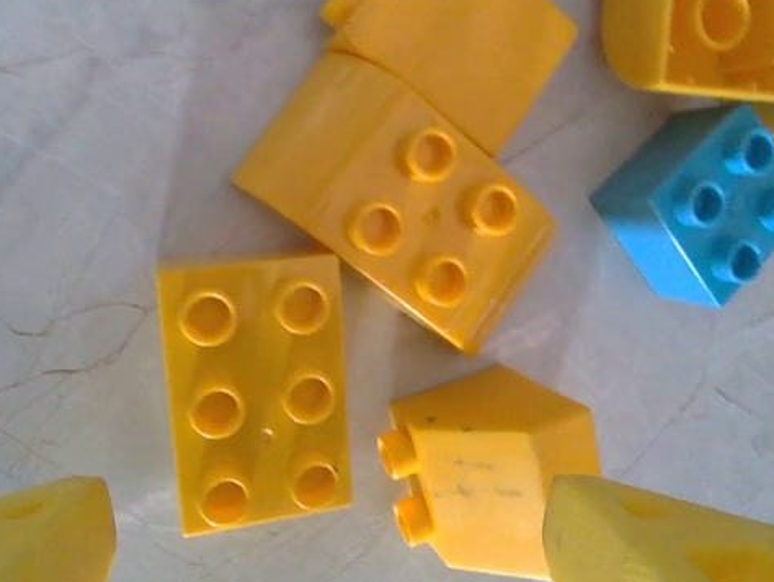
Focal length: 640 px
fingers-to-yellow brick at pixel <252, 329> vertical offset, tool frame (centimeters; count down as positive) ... -1.5
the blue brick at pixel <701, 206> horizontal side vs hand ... right
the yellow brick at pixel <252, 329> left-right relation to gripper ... left
